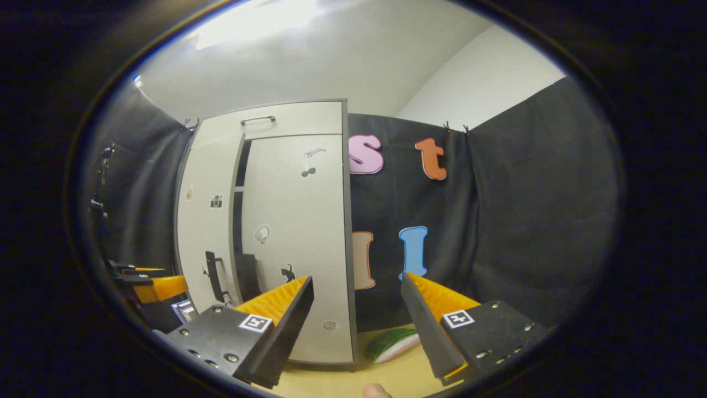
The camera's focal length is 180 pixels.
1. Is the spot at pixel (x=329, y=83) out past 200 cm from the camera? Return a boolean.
false
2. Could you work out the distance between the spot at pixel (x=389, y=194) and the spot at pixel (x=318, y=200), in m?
Roughly 0.474 m in a straight line.
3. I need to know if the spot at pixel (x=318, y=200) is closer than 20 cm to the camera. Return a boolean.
false
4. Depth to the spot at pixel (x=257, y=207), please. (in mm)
Roughly 385 mm.
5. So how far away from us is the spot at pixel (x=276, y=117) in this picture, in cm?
Estimated at 42.8 cm.
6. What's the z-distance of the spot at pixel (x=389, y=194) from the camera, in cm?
It's 81.0 cm away.
